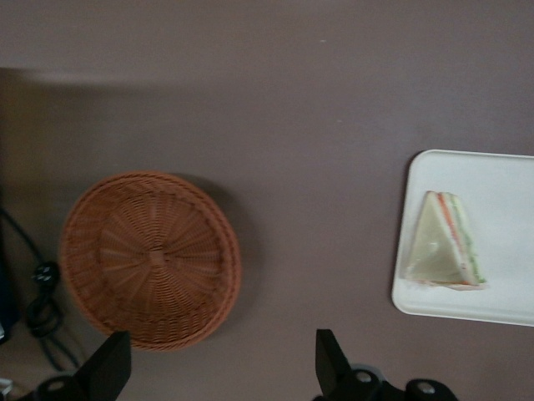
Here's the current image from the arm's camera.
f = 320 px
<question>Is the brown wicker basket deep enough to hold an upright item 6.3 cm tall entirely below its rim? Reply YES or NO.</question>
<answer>NO.</answer>
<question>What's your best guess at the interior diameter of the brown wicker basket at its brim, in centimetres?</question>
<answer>About 26.9 cm.</answer>
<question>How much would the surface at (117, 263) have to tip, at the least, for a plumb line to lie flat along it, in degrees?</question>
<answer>About 87 degrees.</answer>
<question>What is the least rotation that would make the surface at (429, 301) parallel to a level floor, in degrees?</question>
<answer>About 1 degree.</answer>
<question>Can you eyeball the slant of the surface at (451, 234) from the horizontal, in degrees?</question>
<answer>About 2 degrees.</answer>
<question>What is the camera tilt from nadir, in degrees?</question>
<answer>About 8 degrees.</answer>
